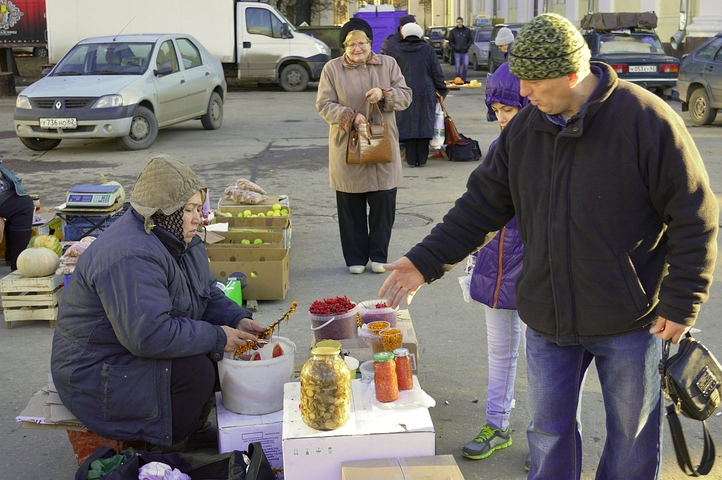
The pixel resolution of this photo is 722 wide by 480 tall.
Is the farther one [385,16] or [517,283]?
[385,16]

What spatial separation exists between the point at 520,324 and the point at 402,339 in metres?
0.59

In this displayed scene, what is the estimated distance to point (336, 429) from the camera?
9.84ft

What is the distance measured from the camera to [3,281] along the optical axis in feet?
18.1

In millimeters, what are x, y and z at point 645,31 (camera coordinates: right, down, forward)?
(6537, -4794, 18609)

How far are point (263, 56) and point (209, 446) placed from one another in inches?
728

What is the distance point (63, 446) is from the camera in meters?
3.90

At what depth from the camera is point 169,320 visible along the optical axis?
3.42 metres

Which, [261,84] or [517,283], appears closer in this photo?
[517,283]

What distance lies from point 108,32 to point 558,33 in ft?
63.3

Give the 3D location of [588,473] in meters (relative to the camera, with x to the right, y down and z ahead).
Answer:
(1.02, 1.04, 3.62)

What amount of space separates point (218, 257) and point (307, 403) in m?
3.02

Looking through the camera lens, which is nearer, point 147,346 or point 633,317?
point 633,317

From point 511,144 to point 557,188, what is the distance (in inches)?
10.4

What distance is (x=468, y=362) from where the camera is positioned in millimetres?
4844

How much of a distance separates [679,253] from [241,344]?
2004 mm

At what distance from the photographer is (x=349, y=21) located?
6.29 m

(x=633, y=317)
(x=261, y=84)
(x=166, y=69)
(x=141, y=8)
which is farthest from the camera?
(x=261, y=84)

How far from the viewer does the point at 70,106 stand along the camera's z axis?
12.3 metres

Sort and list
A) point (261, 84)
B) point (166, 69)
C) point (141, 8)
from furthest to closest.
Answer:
point (261, 84), point (141, 8), point (166, 69)

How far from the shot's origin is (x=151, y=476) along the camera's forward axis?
10.2ft

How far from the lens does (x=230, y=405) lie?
364cm

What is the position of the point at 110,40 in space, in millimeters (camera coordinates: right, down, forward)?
(-4190, -3335, 13531)
